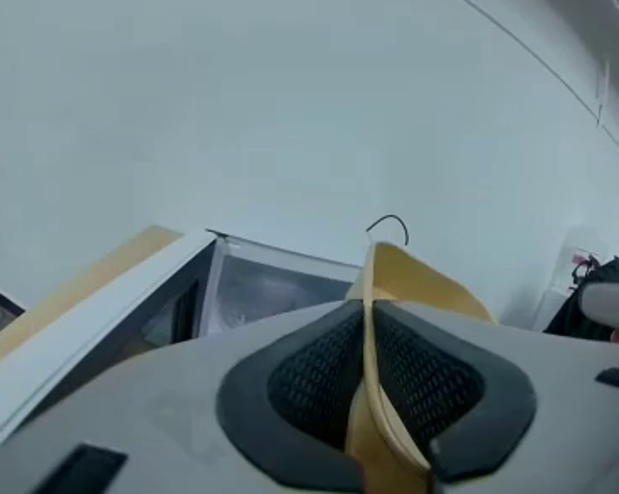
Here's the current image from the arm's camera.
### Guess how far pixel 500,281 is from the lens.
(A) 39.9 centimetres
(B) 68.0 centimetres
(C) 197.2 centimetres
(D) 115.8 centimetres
(D) 115.8 centimetres

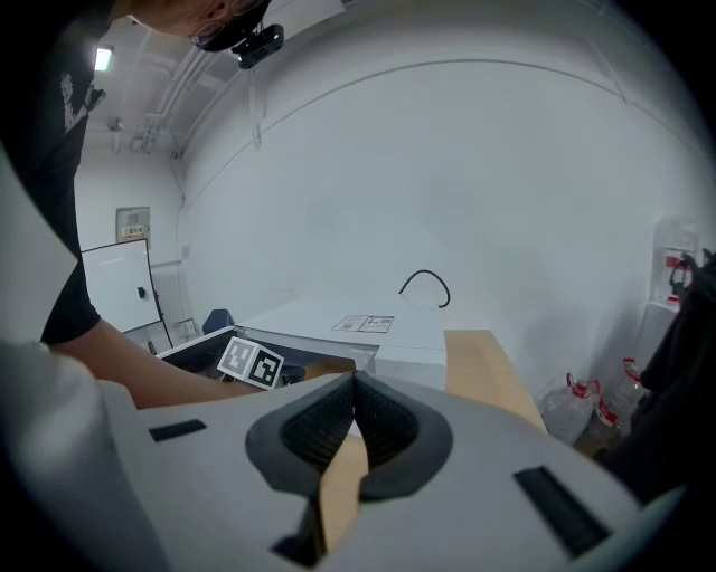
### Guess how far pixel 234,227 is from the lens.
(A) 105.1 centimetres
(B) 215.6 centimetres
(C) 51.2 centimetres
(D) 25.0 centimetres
(A) 105.1 centimetres

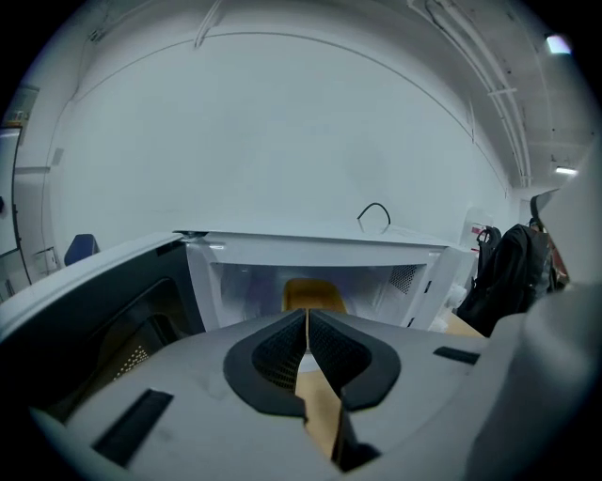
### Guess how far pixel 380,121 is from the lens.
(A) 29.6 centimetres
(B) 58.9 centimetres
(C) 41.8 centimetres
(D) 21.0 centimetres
(B) 58.9 centimetres

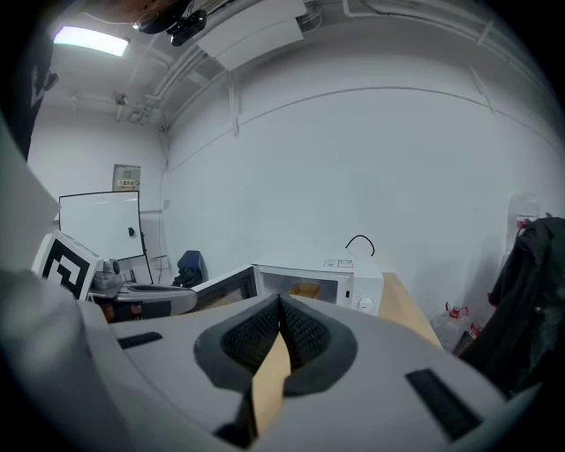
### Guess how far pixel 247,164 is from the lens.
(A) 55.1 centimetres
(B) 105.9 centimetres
(B) 105.9 centimetres

